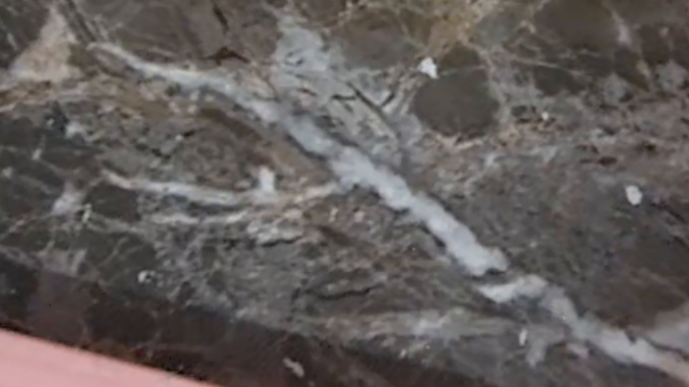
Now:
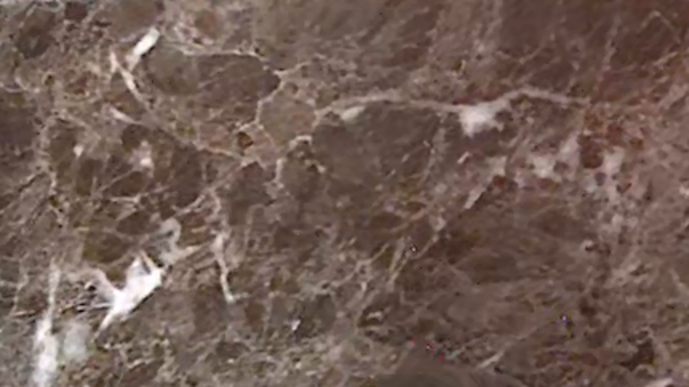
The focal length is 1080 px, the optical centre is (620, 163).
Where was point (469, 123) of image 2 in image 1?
out of view
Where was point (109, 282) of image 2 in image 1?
out of view
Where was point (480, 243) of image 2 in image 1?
out of view
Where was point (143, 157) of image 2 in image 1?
out of view
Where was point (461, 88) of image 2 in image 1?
out of view
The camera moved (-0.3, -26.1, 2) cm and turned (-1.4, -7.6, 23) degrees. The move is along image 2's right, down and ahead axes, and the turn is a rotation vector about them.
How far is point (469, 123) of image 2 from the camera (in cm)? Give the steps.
Match in image 1: out of view, so can't triangulate
Depth ≈ 23.5 cm
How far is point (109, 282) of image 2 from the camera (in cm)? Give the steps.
Match in image 1: out of view, so can't triangulate
Depth ≈ 26.0 cm
